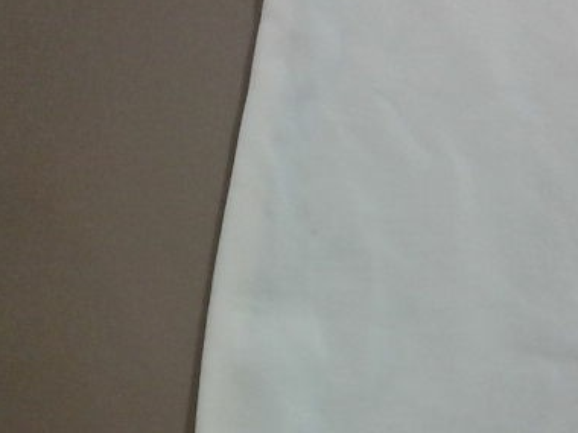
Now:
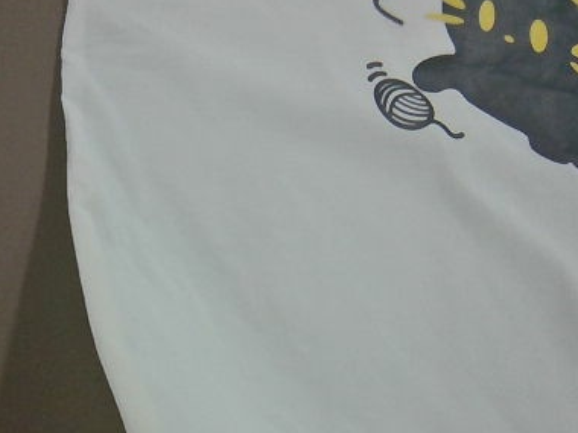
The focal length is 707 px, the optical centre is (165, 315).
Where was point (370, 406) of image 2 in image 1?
out of view
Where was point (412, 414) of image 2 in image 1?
out of view
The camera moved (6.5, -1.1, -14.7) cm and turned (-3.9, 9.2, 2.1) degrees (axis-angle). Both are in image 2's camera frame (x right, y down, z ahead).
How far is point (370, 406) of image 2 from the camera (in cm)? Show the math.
Match in image 1: out of view, so can't triangulate
Depth by eye ≈ 29.7 cm
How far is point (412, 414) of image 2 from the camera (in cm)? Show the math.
Match in image 1: out of view, so can't triangulate
Depth by eye ≈ 30.0 cm
